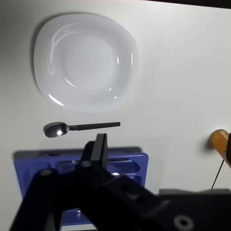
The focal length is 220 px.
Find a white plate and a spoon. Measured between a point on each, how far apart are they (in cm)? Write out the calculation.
White plate: pixel (88, 61), depth ≈ 49.1 cm
Spoon: pixel (95, 125), depth ≈ 57.0 cm
Offset in the image plane ≈ 14.9 cm
Depth offset = 57.0 − 49.1 = 7.9 cm
Total distance = √(offset in the image plane² + depth offset²) = √(14.9² + 7.9²) = 16.9 cm
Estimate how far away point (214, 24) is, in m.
0.486
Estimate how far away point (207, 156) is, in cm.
68.2
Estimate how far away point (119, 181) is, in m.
0.096
